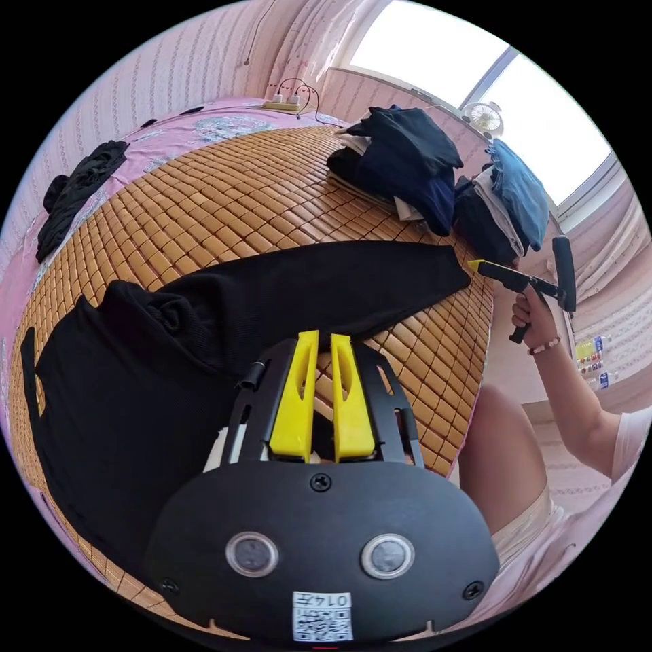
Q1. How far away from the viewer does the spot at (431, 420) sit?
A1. 22.3 cm.

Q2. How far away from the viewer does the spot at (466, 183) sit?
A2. 31.6 cm.

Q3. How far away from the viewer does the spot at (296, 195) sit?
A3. 28.9 cm.

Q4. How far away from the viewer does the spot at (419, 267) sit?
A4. 30.1 cm.

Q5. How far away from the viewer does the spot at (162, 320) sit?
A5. 15.2 cm.

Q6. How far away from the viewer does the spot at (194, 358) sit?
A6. 16.0 cm.

